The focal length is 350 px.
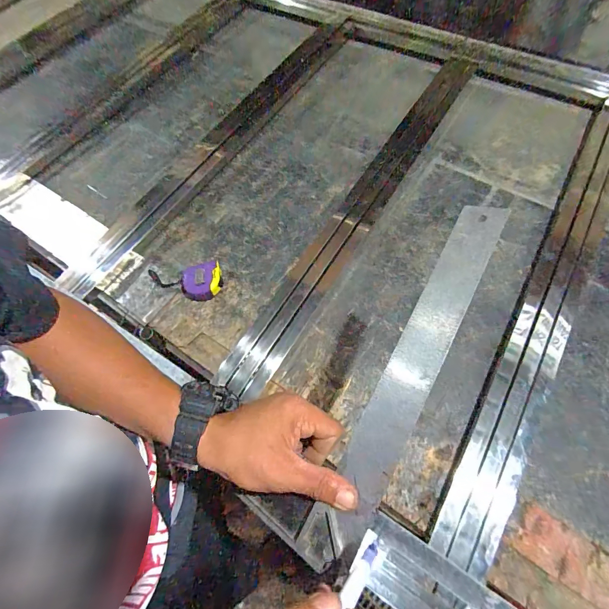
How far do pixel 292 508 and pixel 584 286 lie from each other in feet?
2.190

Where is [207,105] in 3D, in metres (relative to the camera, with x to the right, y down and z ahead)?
(-0.257, -0.527, 0.927)

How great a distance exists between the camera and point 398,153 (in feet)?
2.639

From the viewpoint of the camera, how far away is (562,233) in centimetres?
70.6

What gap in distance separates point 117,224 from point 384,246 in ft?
1.910

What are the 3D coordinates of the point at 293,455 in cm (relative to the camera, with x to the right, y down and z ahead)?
(-0.9, 12.2, 28.2)

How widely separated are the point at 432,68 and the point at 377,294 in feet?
2.660

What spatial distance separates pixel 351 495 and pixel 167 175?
2.692ft

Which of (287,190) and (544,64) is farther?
(544,64)

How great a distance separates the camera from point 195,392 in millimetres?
304

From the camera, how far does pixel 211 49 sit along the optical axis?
1.065m

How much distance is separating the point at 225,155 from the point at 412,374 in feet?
2.516

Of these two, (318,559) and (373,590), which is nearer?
(318,559)

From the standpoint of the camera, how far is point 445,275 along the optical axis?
1.072 ft

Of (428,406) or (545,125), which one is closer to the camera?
(428,406)

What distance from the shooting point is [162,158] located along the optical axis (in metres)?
0.878

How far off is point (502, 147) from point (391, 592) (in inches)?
36.12

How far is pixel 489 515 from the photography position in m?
0.484

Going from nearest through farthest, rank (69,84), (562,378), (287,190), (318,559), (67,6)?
1. (318,559)
2. (562,378)
3. (287,190)
4. (69,84)
5. (67,6)

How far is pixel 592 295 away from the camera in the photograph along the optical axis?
2.100 feet

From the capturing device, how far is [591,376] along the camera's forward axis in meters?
0.582

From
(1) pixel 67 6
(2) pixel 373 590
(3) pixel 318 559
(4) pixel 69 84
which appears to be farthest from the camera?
(1) pixel 67 6

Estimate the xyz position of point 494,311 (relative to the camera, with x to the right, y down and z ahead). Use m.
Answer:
(0.347, 0.013, 0.638)
